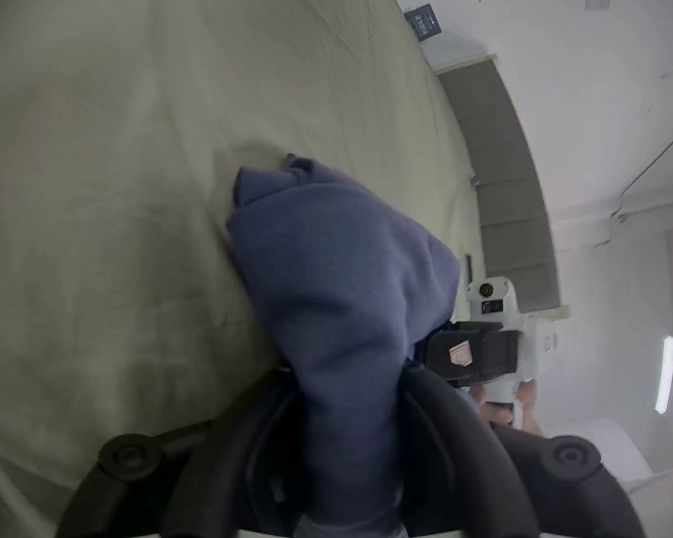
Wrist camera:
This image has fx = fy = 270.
Tell me if pixel (576, 222) is beyond 40cm from the camera. Write 1 for yes and 0 for no. 1
Is the camera closer to pixel (468, 32) than to pixel (586, 252)? Write 1 for yes and 0 for no. 1
Find the distance between pixel (497, 210) and the camera. 86.5cm.
What is the distance between the camera and pixel (574, 248)? 101.1cm.
Relative to the camera, is pixel (579, 144) farther off than pixel (411, 104)? Write 1 for yes and 0 for no. 1
